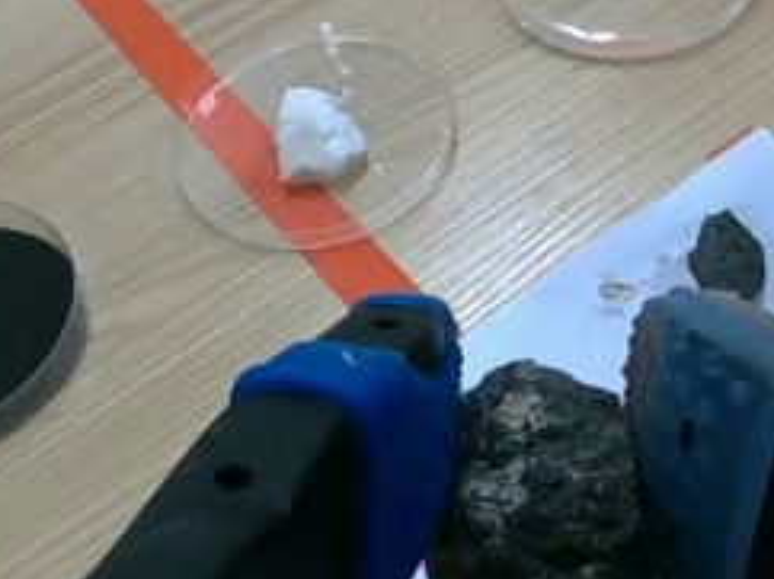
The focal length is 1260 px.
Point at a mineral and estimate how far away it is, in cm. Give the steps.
Pixel: (548, 535)
Endpoints: (439, 531), (644, 531)
Size in pixels = 644 - 439 = 205 px
Physical size ≈ 2.2 cm
Distance from the camera = focal length × physical size / size in pixels = 1260 × 2.2 / 205 = 13.5 cm
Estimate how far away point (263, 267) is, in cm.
38.4
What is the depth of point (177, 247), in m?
0.39
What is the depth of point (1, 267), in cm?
39.2
